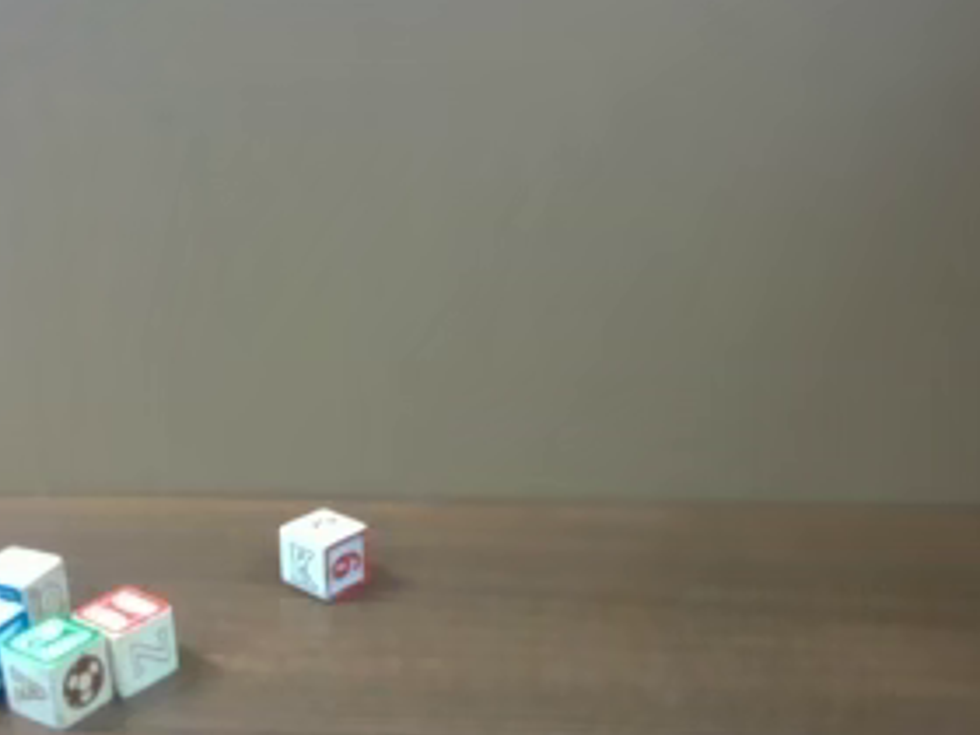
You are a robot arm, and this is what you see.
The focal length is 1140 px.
**Question:** Is the green-sided wooden cube at 54,652 too wide to fit between the fingers when they open to 3 inches? (yes/no)
**Answer:** no

**Question:** Which way does the green-sided wooden cube at 54,652 need to move, left or right, to be horizontally centred in the photo?
**Answer:** right

